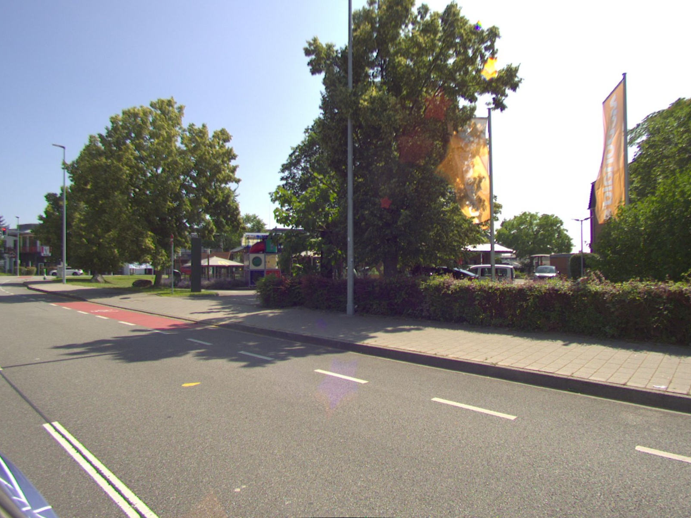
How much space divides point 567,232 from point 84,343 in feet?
269

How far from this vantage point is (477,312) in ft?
31.0

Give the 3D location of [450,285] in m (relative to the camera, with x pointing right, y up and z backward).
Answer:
(2.43, -0.59, -9.93)

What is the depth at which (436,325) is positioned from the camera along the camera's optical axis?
9735 mm

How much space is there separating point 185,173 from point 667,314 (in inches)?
895

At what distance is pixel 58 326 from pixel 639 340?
42.4ft

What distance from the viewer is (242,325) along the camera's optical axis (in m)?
10.5

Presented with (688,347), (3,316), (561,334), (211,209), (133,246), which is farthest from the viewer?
(211,209)

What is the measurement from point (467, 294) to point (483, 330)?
91cm

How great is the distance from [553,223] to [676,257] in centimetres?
7362

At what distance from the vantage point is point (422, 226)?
12.3 meters

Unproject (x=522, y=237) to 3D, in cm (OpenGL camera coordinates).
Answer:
(3172, 374, -7684)

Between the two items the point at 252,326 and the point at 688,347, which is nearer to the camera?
the point at 688,347

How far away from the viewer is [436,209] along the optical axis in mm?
11568

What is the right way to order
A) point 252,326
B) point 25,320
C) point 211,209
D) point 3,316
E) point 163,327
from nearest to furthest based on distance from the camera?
1. point 252,326
2. point 163,327
3. point 25,320
4. point 3,316
5. point 211,209

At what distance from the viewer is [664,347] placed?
6.90 m

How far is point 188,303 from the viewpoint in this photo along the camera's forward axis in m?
17.5

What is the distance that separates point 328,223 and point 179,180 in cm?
1083

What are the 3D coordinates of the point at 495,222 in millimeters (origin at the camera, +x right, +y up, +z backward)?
(4524, 1075, -12947)

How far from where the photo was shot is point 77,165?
22786 mm

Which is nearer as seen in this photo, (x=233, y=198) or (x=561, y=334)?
(x=561, y=334)

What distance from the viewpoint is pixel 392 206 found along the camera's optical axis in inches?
471

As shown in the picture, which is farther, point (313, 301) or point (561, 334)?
point (313, 301)
